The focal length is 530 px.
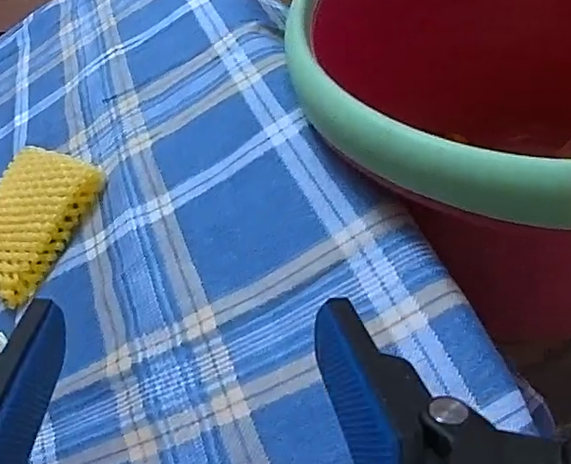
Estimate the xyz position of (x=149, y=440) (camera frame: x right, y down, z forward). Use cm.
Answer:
(-4.7, 7.9, 18.2)

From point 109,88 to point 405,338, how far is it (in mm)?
236

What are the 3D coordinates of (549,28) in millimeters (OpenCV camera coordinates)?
(191, -133, 317)

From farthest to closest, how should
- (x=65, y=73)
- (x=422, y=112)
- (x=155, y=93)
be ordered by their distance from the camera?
(x=422, y=112) > (x=65, y=73) > (x=155, y=93)

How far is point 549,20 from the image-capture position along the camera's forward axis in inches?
12.27

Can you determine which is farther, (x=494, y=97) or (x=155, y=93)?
(x=494, y=97)

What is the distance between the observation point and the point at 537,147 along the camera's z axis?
389 millimetres

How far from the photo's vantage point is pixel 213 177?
237 millimetres

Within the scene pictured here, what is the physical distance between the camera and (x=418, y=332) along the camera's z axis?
0.17 m

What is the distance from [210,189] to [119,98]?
0.355 ft

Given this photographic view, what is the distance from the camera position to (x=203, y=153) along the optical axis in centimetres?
24.8

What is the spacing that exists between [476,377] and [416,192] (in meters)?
0.07

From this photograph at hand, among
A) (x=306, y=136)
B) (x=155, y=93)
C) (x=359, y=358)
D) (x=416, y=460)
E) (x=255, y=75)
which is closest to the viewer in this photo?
(x=416, y=460)

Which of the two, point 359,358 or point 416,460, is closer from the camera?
point 416,460

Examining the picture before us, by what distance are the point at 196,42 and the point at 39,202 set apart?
133 mm

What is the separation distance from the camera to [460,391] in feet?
0.51

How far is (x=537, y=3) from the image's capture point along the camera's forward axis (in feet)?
1.00

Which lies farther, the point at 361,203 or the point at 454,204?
the point at 361,203

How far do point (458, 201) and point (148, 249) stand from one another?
0.439ft

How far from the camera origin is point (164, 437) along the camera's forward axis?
0.18m

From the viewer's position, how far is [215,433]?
17.6 cm

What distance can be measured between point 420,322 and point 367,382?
84mm

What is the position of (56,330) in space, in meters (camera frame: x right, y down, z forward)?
(-0.050, 0.023, 0.107)
